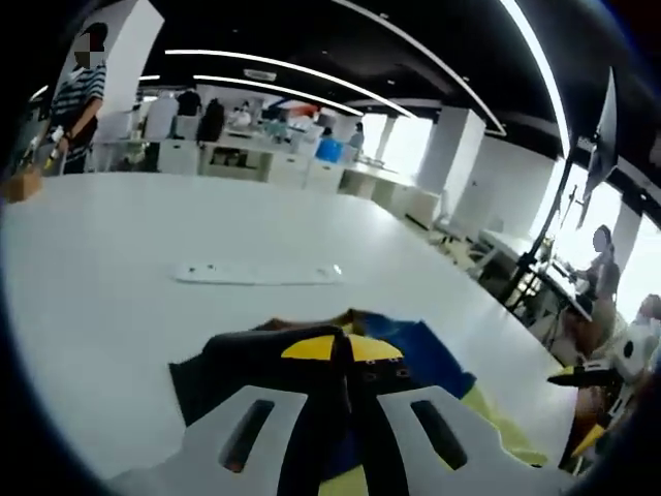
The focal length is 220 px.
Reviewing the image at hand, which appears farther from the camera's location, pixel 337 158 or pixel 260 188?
pixel 337 158

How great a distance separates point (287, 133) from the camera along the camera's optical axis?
15.020 ft

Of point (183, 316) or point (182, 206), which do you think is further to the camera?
point (182, 206)

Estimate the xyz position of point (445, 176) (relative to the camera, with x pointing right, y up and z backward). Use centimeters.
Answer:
(187.5, 121.0, -343.8)

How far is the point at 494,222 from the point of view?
2.09m

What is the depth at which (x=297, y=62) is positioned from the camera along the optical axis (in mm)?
3376

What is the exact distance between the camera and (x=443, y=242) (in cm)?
276.2

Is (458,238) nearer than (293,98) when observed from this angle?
Yes

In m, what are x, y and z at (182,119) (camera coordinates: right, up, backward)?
(-1.506, 1.194, -1.429)

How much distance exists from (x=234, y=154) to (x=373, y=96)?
11.153 ft

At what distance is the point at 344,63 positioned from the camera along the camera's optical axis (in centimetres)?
318.8

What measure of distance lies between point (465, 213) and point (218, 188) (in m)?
4.50

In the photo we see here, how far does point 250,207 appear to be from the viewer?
56.9 cm

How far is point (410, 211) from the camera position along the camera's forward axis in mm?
3134

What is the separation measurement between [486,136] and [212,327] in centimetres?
521.7

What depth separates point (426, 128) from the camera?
424.8cm

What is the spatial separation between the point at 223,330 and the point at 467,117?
434.0 cm

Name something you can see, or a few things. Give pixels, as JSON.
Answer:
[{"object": "dark sleeve", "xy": [222, 357]}, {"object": "windows", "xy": [651, 264]}]
